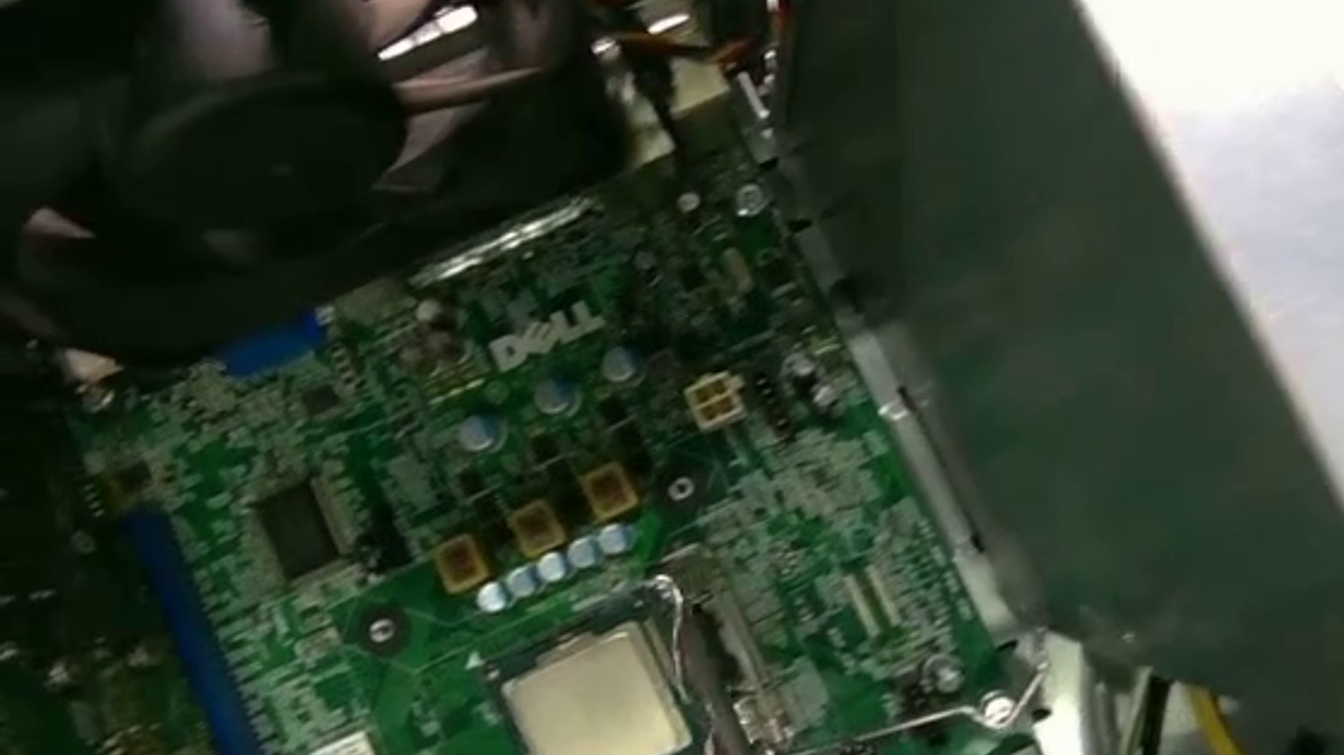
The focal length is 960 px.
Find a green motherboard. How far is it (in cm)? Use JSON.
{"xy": [450, 518], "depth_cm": 21.9}
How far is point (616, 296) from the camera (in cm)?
22.5
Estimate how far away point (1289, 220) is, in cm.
8.4
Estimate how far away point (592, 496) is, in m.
0.213
